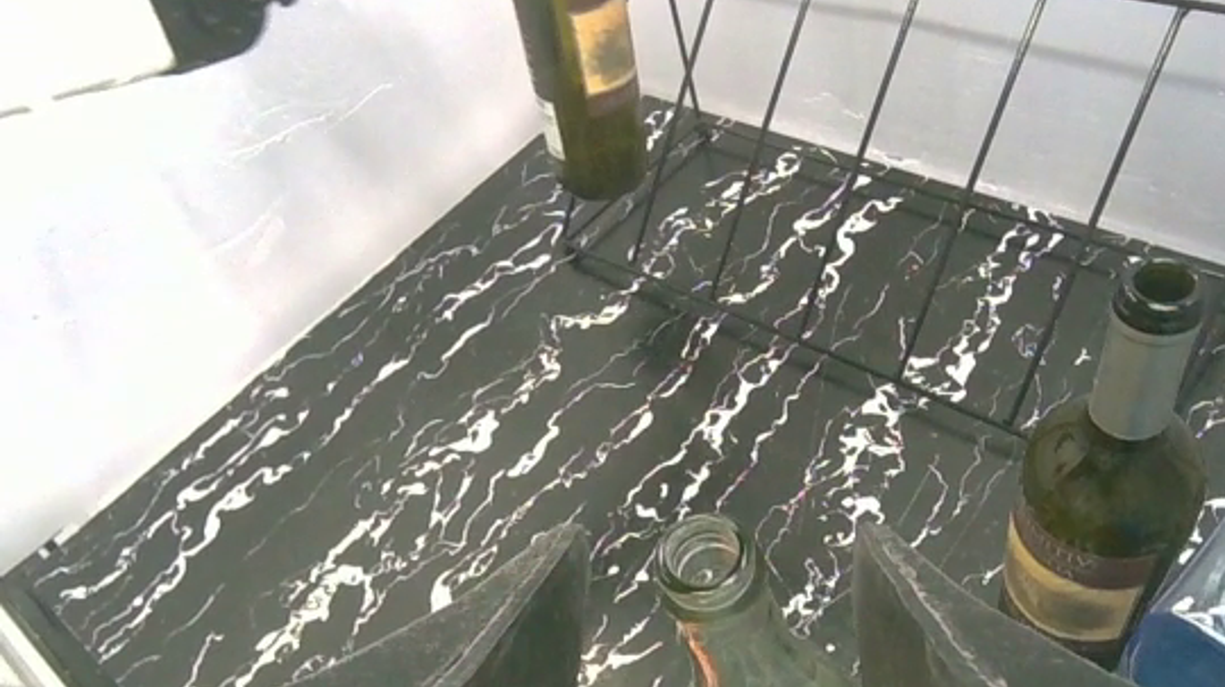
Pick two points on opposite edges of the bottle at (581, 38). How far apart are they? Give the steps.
Actual size ≈ 7.1 cm
Edge pixels: (526, 48), (628, 30)
Size in the image = sqrt((628 - 526)^2 + (48 - 30)^2) = 104 px
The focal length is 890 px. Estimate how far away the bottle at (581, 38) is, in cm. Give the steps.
Distance from the camera = focal length * actual size / size in the image = 890 * 7.1 / 104 = 60.8 cm
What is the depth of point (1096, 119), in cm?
65.8
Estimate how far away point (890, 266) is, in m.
0.72
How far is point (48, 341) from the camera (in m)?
0.69
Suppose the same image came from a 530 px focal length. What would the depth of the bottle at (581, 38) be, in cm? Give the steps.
Distance from the camera = focal length * actual size / size in the image = 530 * 7.1 / 104 = 36.2 cm
